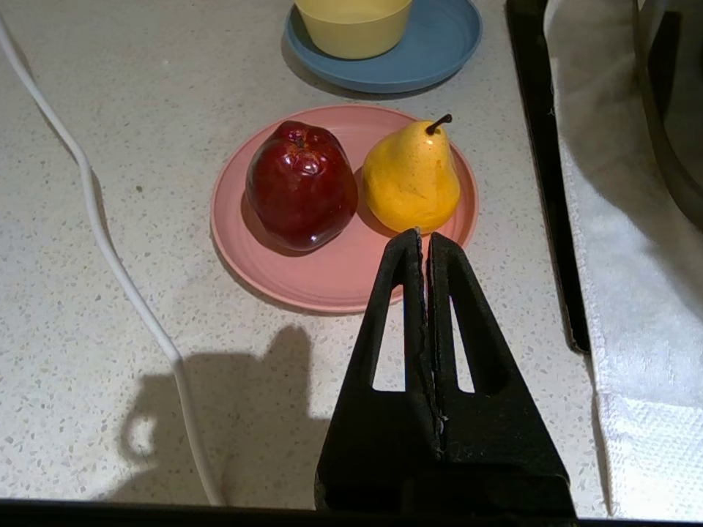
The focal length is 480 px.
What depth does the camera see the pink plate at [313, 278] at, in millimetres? 324
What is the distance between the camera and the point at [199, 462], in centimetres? 26.4
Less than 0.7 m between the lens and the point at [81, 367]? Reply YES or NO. YES
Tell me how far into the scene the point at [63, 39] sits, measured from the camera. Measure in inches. 19.1
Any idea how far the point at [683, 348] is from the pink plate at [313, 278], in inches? 9.7
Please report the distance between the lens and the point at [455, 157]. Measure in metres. 0.379
